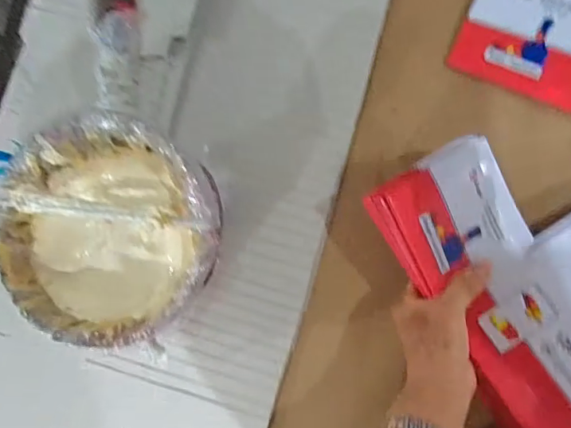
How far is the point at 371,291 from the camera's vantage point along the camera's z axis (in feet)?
1.508

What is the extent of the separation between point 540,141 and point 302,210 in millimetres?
238

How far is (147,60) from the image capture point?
499 millimetres

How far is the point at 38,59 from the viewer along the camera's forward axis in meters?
0.519

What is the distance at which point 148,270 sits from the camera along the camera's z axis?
44.5 cm

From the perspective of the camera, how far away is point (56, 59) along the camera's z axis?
517 millimetres

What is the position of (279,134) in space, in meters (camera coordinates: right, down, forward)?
(-0.005, -0.080, 0.480)

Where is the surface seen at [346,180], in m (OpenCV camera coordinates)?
(0.064, -0.033, 0.472)

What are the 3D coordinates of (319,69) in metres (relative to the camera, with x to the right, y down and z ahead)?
(0.037, -0.147, 0.484)

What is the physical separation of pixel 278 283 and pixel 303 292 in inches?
1.05

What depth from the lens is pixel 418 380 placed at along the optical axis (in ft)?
1.157

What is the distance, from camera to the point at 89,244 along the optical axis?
1.473 ft

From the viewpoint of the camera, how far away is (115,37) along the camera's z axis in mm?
391

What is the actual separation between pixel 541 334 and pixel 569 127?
191 millimetres

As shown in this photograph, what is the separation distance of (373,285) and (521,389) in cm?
16.1

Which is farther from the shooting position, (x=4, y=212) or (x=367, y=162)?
(x=367, y=162)

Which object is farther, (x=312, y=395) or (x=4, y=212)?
(x=312, y=395)

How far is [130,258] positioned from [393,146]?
0.904ft

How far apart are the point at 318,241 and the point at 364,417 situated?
179 mm

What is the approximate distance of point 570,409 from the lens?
344 millimetres
